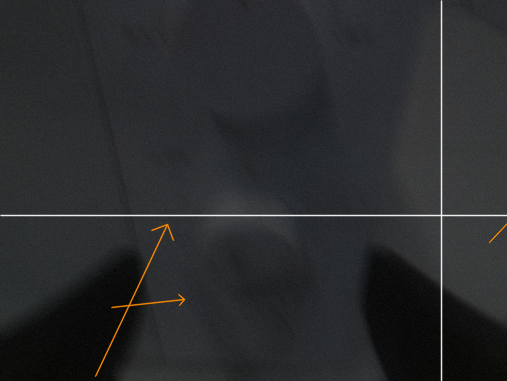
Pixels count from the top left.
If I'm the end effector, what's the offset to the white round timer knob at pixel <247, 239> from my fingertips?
Left: 2 mm, up: 5 mm, forward: 14 mm.

